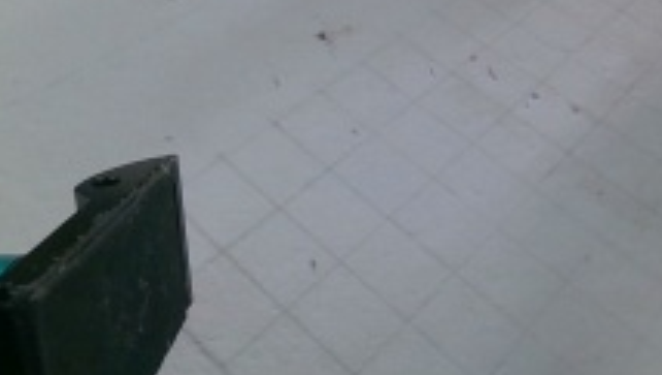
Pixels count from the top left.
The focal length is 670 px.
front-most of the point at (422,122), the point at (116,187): the point at (116,187)
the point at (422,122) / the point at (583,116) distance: 5.5 centimeters
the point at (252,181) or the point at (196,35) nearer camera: the point at (252,181)
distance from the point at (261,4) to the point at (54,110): 7.8 centimeters
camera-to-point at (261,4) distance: 23.9 centimeters
